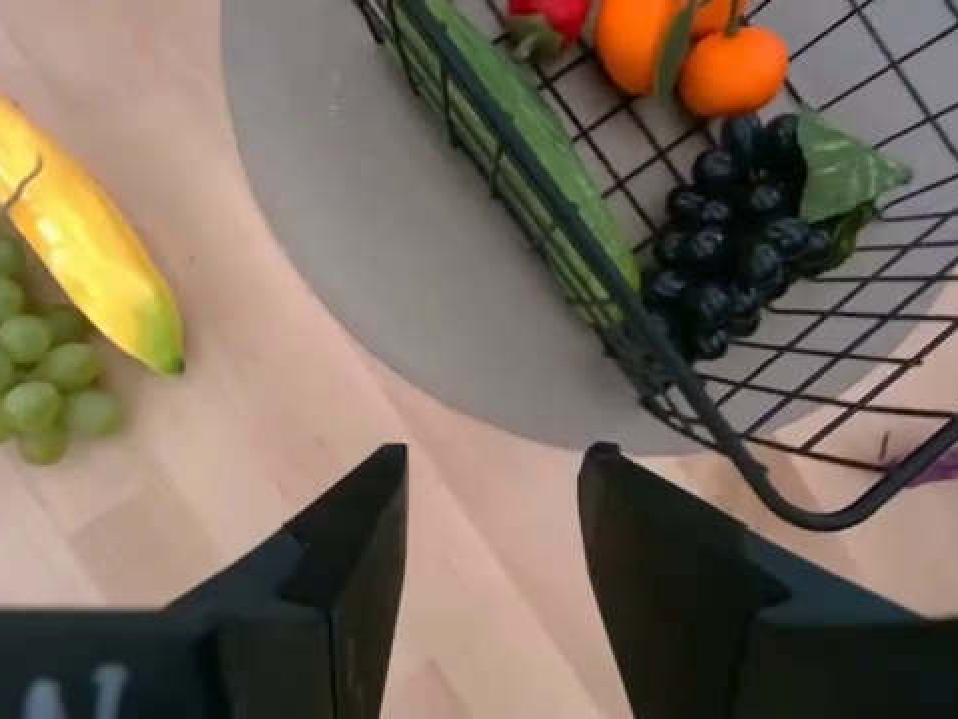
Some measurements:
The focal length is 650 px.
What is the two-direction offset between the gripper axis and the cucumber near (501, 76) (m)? It's 0.012 m to the right and 0.071 m up.
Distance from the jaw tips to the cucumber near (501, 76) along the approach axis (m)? 0.178 m more.
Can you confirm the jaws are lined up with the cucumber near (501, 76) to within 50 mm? no
